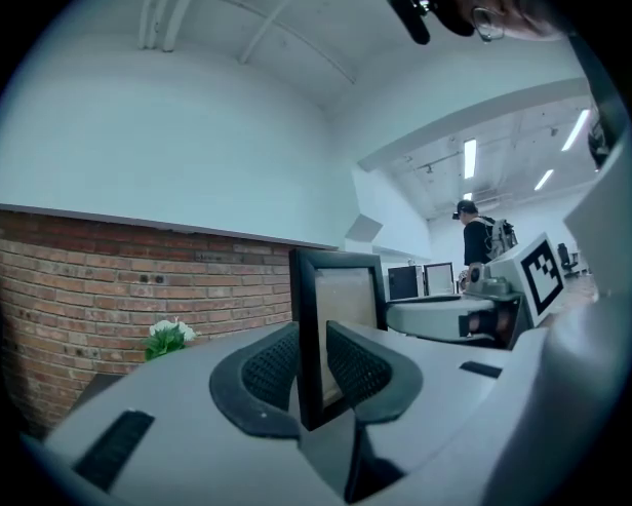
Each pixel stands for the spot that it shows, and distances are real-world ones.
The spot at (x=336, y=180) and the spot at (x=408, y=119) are 30.4 inches apart.
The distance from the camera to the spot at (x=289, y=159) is 37.7 inches.
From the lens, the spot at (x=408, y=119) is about 33.6 inches away.
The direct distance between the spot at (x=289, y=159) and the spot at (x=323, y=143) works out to 22.6 inches.
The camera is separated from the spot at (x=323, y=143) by 50.4 inches.
